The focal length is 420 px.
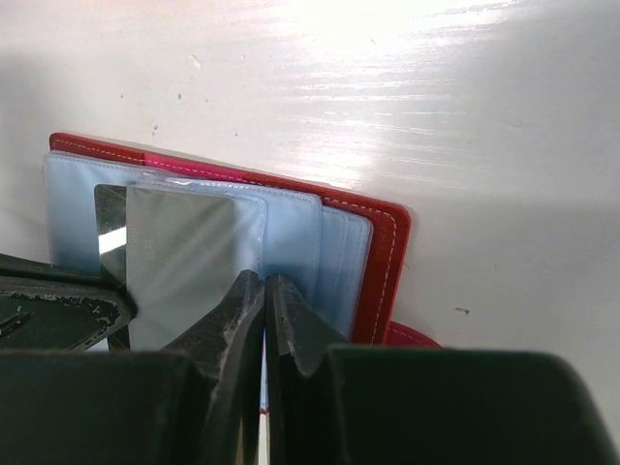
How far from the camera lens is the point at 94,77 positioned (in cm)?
15.7

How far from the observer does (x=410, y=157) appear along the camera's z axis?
0.403ft

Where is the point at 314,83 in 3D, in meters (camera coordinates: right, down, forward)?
(0.001, -0.045, 0.126)

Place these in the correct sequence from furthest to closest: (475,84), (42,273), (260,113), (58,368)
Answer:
(42,273) > (260,113) > (475,84) > (58,368)

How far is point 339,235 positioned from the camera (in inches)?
5.27

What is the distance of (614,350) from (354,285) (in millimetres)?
72

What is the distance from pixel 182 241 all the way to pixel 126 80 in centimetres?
6.5

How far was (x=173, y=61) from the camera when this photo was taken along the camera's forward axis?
141 millimetres

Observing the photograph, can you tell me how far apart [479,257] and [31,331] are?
0.157 metres

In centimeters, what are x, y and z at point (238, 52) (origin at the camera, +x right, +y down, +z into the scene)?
(-2.3, -5.7, 13.1)

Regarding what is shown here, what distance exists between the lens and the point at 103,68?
15.4 cm

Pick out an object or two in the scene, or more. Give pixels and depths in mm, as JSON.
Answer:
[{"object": "silvery-grey credit card", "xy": [175, 262], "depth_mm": 156}, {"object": "pale blue sleeve", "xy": [291, 232], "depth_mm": 138}]

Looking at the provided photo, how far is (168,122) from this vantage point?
0.151m

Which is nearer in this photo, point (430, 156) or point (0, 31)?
point (430, 156)

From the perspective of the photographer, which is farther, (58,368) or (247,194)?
(247,194)

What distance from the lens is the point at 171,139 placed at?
0.153 meters

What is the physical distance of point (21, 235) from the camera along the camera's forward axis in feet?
0.705

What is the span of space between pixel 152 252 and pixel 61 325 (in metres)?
0.044
